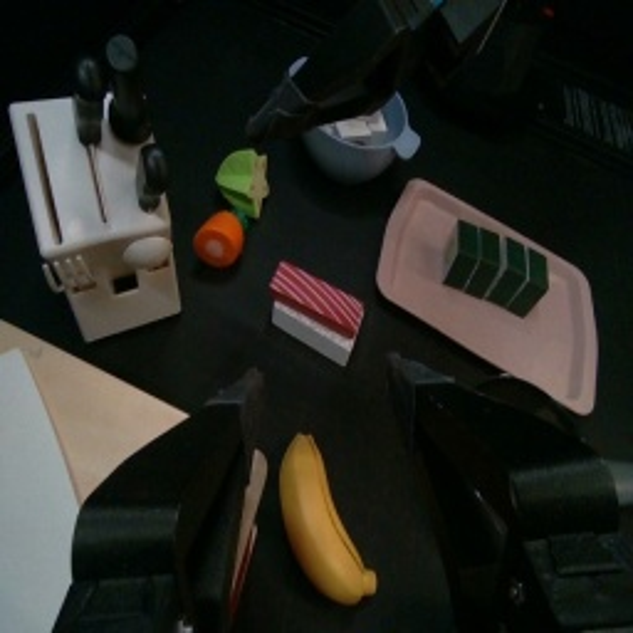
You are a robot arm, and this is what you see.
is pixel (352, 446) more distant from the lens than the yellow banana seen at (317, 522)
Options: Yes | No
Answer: Yes
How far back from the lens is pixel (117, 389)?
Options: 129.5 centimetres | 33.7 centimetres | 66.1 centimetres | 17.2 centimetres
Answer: 17.2 centimetres
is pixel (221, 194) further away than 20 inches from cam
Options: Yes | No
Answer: No
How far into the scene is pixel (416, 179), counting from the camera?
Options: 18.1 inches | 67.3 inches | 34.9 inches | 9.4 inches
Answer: 18.1 inches
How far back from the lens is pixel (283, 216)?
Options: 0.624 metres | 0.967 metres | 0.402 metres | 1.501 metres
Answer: 0.402 metres
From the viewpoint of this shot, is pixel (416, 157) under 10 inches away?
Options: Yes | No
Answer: No
